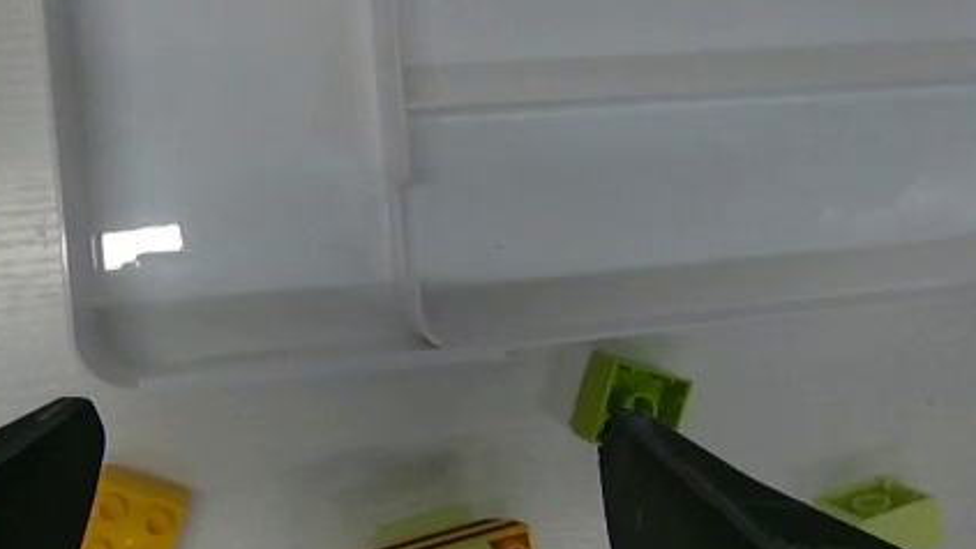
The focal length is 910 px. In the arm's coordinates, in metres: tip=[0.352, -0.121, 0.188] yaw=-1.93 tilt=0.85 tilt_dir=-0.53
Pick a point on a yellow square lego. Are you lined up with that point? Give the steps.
Yellow square lego: at (137, 515)
Spot straight below the gripper: (270, 346)
Gap right in the picture ≈ -0.046 m
Gap up in the picture ≈ -0.055 m
Picture right, in the arm's axes = (cos(yaw), sin(yaw)) = (cos(-1.93), sin(-1.93)) = (-0.352, -0.936)
Picture up, in the arm's axes = (-sin(yaw), cos(yaw)) = (0.936, -0.352)
Move = gap right × picture right + gap up × picture up = -0.046 × (-0.352, -0.936) + (-0.055) × (0.936, -0.352) = (-0.035, 0.062) m
Target = tip + move = (0.352, -0.121) + (-0.035, 0.062) = (0.317, -0.059) m
Length of the move = √((-0.035)² + 0.062²) = 0.071 m
Lined up (within 0.02 m)? 0.071 ≥ 0.02, so no
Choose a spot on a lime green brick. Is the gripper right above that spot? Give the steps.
Lime green brick: at (901, 515)
Spot straight below the gripper: (270, 346)
Gap right in the picture ≈ 0.232 m
Gap up in the picture ≈ -0.063 m
Picture right, in the arm's axes = (cos(yaw), sin(yaw)) = (cos(-1.93), sin(-1.93)) = (-0.352, -0.936)
Picture up, in the arm's axes = (-sin(yaw), cos(yaw)) = (0.936, -0.352)
Move = gap right × picture right + gap up × picture up = 0.232 × (-0.352, -0.936) + (-0.063) × (0.936, -0.352) = (-0.141, -0.195) m
Target = tip + move = (0.352, -0.121) + (-0.141, -0.195) = (0.211, -0.316) m
Length of the move = √((-0.141)² + (-0.195)²) = 0.241 m
Lined up (within 0.02 m)? 0.241 ≥ 0.02, so no
